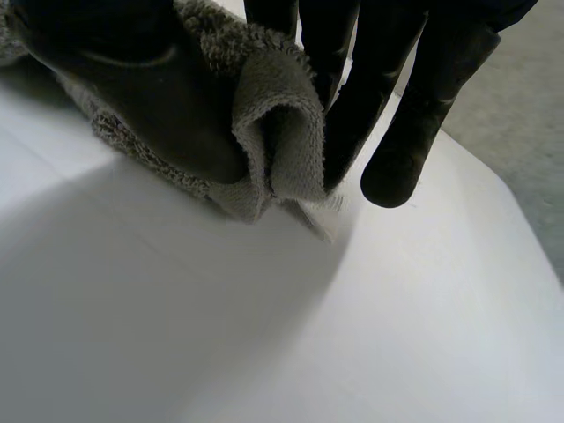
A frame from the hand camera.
Question: Tell me how far into the scene pixel column 498, row 220 sits, measured from the camera. In centimeters, please.
Answer: 38.7 centimetres

Question: From the camera, how far is pixel column 520, row 86, in centimeters?
Answer: 50.4 centimetres

Question: does pixel column 482, row 181 sit further than 100 centimetres away from the lens
Yes or no?
Answer: no

